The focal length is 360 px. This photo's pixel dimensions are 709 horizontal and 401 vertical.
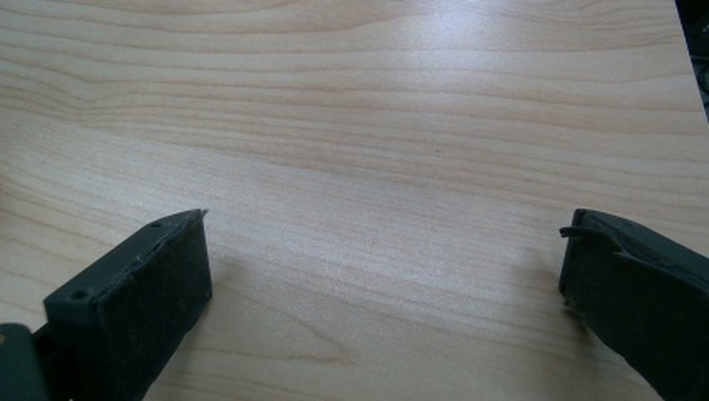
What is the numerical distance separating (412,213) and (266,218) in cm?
4.2

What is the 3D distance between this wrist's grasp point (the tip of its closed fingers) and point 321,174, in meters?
0.024

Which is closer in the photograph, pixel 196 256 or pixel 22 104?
pixel 196 256

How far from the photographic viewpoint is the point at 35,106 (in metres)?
0.126

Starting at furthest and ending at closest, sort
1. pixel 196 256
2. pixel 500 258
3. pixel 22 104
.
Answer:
1. pixel 22 104
2. pixel 500 258
3. pixel 196 256

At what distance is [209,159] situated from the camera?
0.115 meters

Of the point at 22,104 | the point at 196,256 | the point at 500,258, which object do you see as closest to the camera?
the point at 196,256

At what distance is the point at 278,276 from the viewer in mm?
98

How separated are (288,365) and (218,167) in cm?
6.2

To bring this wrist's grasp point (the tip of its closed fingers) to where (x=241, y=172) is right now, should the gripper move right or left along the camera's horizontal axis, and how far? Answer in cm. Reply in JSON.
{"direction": "left", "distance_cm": 4.4}

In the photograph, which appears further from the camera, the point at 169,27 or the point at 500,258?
the point at 169,27

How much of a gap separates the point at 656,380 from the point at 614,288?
0.052 feet

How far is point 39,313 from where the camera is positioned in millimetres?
94

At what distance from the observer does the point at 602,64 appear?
132 millimetres

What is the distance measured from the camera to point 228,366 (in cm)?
8.8

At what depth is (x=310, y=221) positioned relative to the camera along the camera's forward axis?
0.105 metres

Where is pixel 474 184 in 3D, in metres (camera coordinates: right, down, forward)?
(0.036, -0.005, 0.110)

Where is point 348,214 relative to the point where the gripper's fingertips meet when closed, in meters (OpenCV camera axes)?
(-0.010, -0.002, -0.006)

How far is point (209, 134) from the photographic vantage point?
119 mm

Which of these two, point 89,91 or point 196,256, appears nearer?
point 196,256

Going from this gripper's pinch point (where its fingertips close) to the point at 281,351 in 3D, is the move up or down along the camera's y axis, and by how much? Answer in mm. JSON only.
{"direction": "down", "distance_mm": 31}

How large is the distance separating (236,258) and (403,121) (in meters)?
0.068

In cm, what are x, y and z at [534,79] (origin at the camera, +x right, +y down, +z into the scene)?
(6.4, -4.3, 12.9)

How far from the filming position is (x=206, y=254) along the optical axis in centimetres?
8.2

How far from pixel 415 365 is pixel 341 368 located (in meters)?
0.018

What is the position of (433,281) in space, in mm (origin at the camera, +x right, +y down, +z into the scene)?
(21, 22, 97)

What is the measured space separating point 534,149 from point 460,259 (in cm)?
4.6
